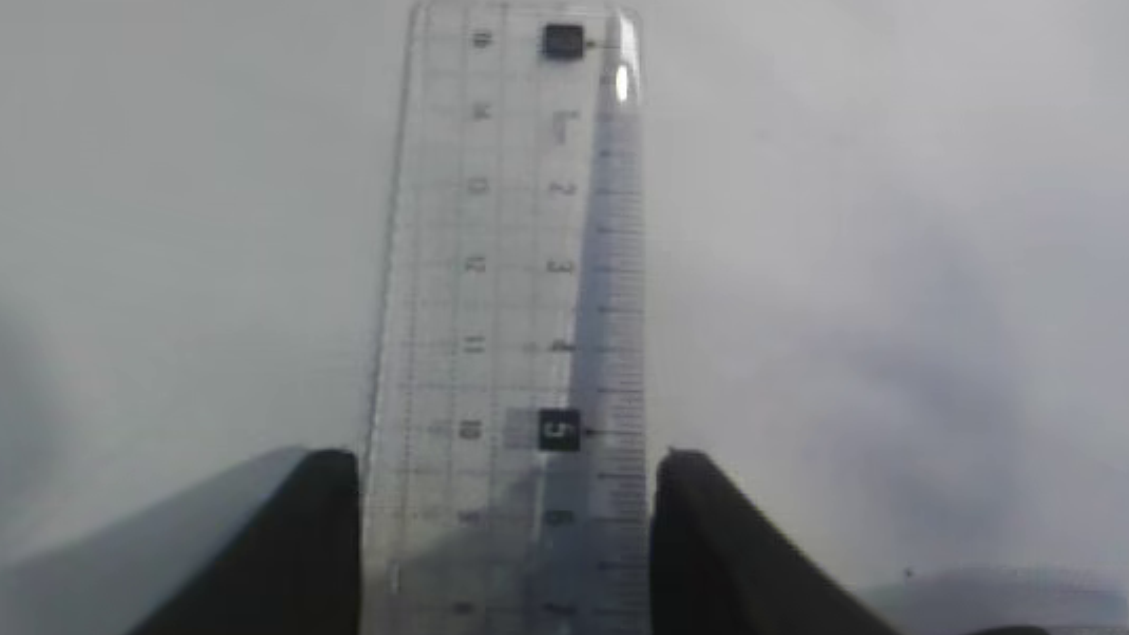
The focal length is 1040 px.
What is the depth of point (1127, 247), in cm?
14.3
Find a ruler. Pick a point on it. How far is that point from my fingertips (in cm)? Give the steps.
Where the fingertips would meet: at (505, 530), depth ≈ 12.0 cm
Ruler: at (507, 517), depth ≈ 12.6 cm
Forward = object depth − fingertip depth = 12.6 − 12.0 = 0.6 cm
Right of the fingertips ≈ 0.0 cm
Down from the fingertips ≈ 0.0 cm
Distance = √(forward² + right² + down²) = √(0.6² + 0.0² + 0.0²) = 0.6 cm
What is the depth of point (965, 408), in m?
0.14
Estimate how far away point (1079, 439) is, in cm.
13.9
